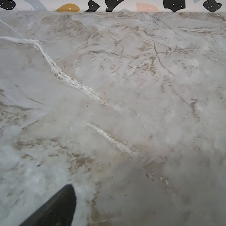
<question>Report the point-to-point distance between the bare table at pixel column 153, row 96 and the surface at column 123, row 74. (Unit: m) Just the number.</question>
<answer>0.059</answer>
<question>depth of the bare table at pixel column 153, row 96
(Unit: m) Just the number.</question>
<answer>0.216</answer>
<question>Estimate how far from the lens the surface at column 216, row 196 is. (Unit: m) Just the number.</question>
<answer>0.139</answer>
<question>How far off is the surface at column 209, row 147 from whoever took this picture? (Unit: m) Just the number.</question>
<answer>0.164</answer>
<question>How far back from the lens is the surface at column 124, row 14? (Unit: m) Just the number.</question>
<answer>0.355</answer>
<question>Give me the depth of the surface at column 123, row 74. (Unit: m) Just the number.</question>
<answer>0.247</answer>
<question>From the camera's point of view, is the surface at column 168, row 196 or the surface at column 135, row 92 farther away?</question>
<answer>surface at column 135, row 92</answer>
